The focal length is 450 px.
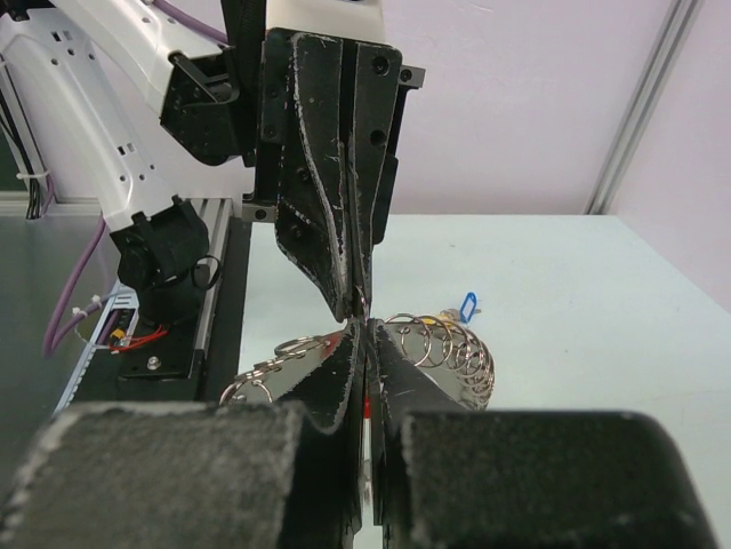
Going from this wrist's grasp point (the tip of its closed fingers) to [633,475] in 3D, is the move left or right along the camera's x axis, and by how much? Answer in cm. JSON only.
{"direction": "right", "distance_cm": 2.0}

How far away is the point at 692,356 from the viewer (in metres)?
0.577

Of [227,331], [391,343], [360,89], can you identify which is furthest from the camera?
[227,331]

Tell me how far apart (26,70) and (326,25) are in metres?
0.343

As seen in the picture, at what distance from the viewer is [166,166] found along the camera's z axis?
746mm

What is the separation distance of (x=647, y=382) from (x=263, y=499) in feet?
2.040

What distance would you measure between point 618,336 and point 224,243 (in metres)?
0.582

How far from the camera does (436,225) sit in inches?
30.79

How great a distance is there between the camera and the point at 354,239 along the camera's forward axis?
187 mm

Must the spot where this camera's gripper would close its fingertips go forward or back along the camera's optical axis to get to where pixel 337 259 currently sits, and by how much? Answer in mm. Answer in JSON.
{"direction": "forward", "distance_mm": 34}

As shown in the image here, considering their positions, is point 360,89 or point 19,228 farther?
point 19,228

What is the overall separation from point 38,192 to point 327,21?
2.346 ft

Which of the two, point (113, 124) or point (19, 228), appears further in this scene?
point (19, 228)

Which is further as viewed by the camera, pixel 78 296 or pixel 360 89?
pixel 78 296

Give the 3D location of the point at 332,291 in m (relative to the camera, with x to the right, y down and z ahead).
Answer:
(-0.016, 0.006, 0.187)

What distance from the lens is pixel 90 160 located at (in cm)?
41.8

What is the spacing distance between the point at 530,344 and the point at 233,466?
58.7 centimetres

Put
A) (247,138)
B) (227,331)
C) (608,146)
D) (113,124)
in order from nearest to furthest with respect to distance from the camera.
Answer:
(247,138), (113,124), (227,331), (608,146)

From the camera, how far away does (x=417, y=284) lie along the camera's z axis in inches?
25.57

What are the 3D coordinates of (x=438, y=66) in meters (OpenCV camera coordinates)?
(0.108, -0.337, 0.715)

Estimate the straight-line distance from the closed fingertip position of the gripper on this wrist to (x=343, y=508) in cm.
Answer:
8.6

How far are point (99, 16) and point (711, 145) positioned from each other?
80.3 centimetres

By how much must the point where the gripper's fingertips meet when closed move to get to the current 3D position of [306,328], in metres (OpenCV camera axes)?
(-0.078, 0.048, 0.407)

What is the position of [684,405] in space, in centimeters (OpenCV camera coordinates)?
(36.4, 14.9, 51.2)

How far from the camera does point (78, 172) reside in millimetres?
715

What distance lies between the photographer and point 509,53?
28.27 inches

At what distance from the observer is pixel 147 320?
1.692ft
